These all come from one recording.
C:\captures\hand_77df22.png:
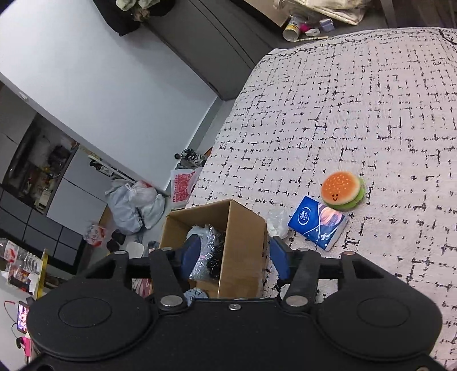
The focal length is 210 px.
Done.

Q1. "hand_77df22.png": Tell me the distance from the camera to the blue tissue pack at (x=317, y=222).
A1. 26.5 centimeters

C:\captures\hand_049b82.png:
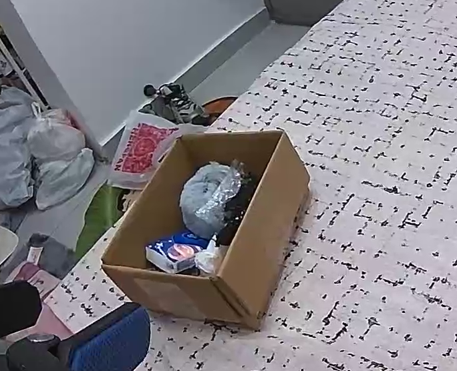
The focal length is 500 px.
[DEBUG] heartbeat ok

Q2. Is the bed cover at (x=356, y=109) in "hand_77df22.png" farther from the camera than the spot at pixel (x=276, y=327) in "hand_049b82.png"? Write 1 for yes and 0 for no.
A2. 0

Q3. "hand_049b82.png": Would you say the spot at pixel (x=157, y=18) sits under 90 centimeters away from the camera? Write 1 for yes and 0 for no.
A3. 0

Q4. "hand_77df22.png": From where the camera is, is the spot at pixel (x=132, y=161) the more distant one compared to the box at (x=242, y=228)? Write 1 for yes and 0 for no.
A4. 1

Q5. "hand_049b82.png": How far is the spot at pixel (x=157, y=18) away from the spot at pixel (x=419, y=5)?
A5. 110.8 centimeters

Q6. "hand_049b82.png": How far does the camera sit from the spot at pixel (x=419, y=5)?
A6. 79.9 centimeters

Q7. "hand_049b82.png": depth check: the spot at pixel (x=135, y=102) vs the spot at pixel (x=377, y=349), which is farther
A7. The spot at pixel (x=135, y=102)

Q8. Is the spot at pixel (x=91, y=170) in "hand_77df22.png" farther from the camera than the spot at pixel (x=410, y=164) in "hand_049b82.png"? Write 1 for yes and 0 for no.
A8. 1

